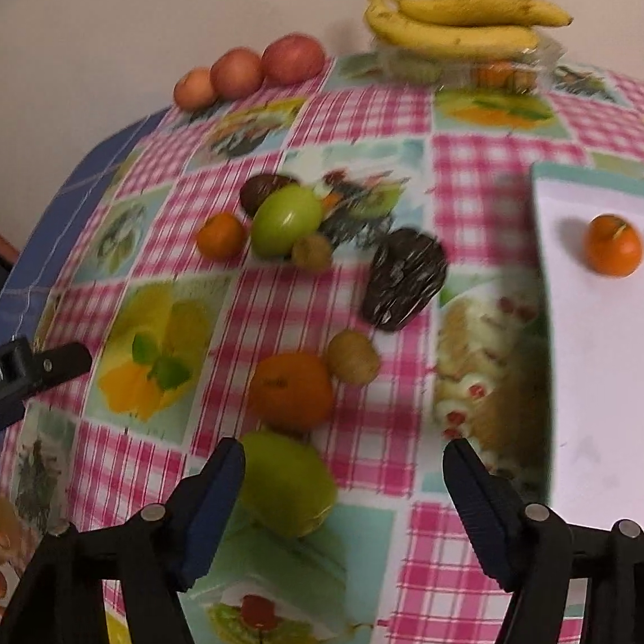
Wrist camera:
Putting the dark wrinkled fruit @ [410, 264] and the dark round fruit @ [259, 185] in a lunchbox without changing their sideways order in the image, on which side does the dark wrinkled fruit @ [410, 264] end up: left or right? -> Right.
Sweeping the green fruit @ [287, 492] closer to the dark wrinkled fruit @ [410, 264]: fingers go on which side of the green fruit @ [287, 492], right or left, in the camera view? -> Left.
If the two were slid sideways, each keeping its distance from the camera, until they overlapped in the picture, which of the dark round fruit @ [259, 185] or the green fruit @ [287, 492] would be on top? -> The green fruit.
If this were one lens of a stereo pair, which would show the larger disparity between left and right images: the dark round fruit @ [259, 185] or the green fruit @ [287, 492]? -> The green fruit.
